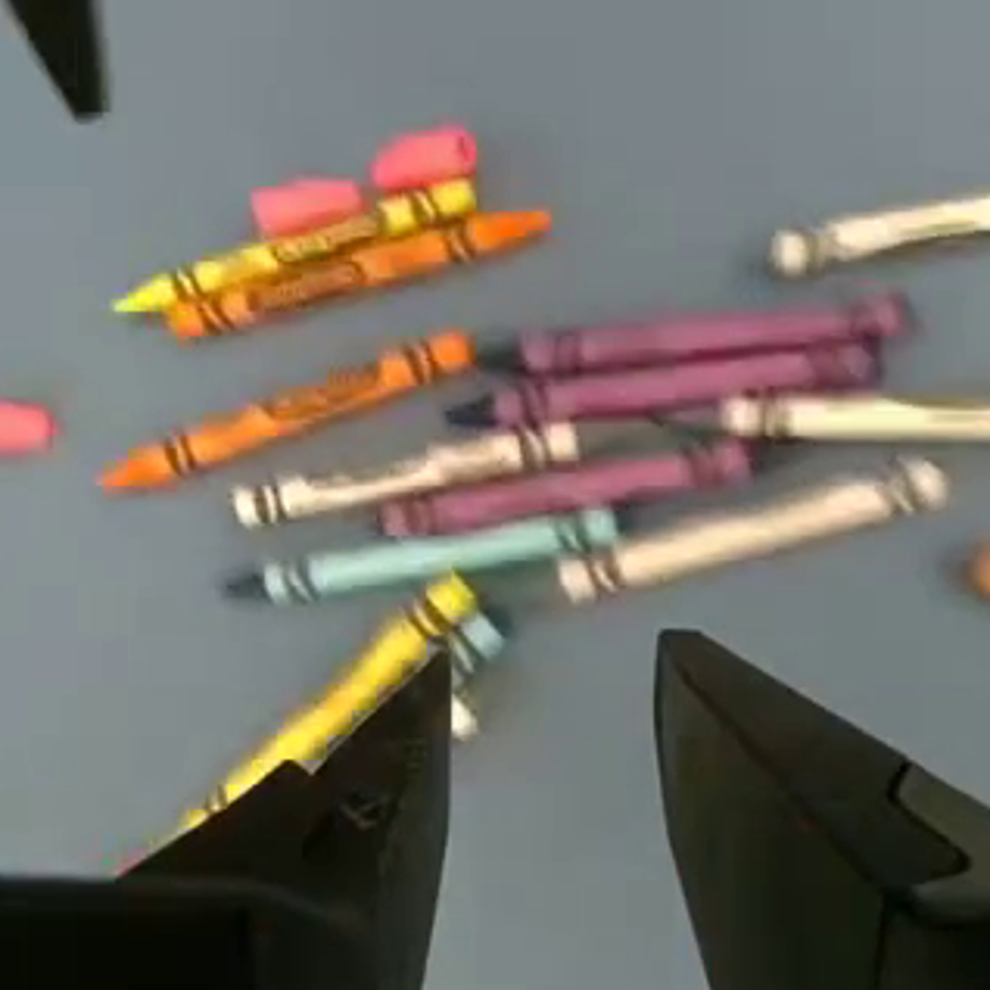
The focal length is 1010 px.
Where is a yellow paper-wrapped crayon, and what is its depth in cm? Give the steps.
Pixel: (437, 203)
Endpoints: (117, 302), (474, 191)
Span in the image = √((474 - 117)² + (302 - 191)²) = 374 px
Real span ≈ 9.0 cm
Depth = focal length · real span / span in the image = 1010 · 9.0 / 374 = 24.3 cm
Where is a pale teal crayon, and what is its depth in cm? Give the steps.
Pixel: (396, 561)
Endpoints: (229, 592), (619, 522)
Span in the image = √((619 - 229)² + (592 - 522)²) = 396 px
Real span ≈ 8.8 cm
Depth = focal length · real span / span in the image = 1010 · 8.8 / 396 = 22.4 cm
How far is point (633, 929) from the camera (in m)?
0.200
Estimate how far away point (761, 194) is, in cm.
22.2
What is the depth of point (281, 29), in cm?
25.6
